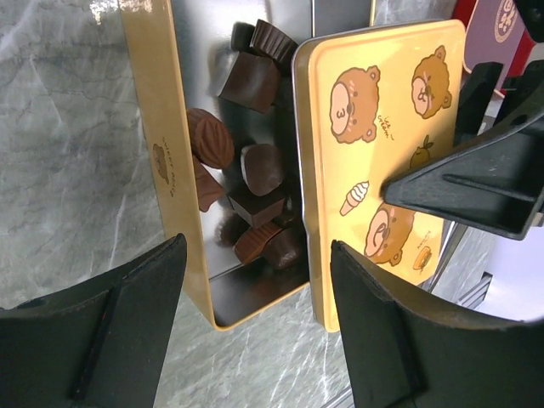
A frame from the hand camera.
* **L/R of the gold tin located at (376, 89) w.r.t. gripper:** right
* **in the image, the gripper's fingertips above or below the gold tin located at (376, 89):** below
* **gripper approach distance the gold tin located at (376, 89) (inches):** 3.2
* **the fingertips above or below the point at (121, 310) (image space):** above
